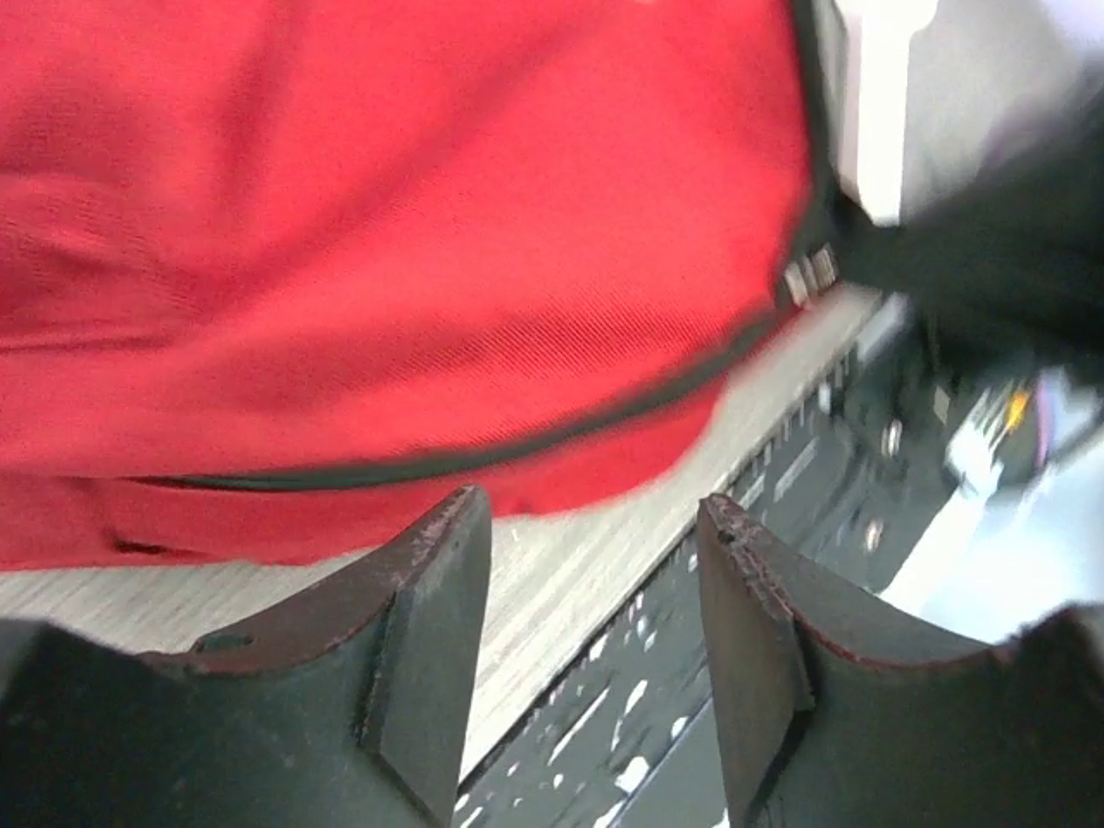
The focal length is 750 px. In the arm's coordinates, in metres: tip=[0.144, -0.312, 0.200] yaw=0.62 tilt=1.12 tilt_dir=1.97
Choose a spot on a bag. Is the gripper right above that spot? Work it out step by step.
Bag: at (326, 257)
Where the gripper would land: (417, 542)
Offset right in the image ≈ -0.051 m
Offset up in the image ≈ 0.062 m
Image right, in the arm's axes = (cos(yaw), sin(yaw)) = (cos(0.62), sin(0.62)) = (0.814, 0.581)
Image up, in the arm's axes = (-sin(yaw), cos(yaw)) = (-0.581, 0.814)
Move = offset right · image right + offset up · image up = -0.051 · (0.814, 0.581) + 0.062 · (-0.581, 0.814) = (-0.078, 0.021) m
Goal = tip + move = (0.144, -0.312) + (-0.078, 0.021) = (0.066, -0.291) m
Length of the move = √((-0.078)² + 0.021²) = 0.081 m
Lined up (within 0.02 m)? 0.081 ≥ 0.02, so no
